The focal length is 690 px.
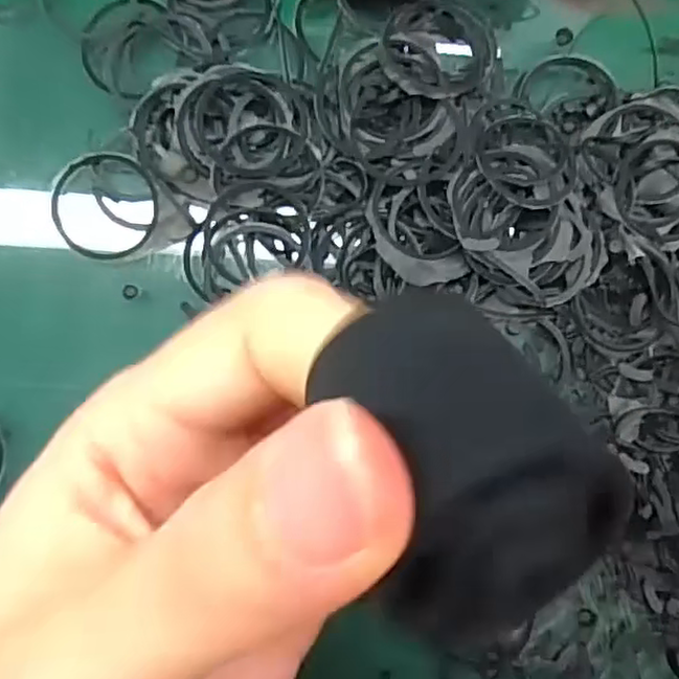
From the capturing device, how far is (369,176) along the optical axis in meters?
0.220

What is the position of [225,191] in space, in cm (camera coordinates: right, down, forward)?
(-3.6, -4.8, 22.3)

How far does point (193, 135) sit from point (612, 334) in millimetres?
151

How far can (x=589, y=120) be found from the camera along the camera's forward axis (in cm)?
22.3

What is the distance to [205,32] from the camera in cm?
22.7

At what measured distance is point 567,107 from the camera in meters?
0.225

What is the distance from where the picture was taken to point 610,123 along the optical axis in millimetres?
223

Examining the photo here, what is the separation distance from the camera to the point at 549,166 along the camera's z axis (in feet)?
0.716

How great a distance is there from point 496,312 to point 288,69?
0.349 feet

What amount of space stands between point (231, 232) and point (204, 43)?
0.210 ft

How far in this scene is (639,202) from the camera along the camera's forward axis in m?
0.218

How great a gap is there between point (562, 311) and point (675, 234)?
0.045m

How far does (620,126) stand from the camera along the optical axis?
223 millimetres

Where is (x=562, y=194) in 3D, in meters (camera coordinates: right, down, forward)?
(0.073, -0.048, 0.215)

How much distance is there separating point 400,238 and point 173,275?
0.250 feet

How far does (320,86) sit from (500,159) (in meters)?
0.064

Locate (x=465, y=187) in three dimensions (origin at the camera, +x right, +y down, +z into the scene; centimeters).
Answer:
(4.0, -4.9, 21.5)

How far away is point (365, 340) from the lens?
22.8cm
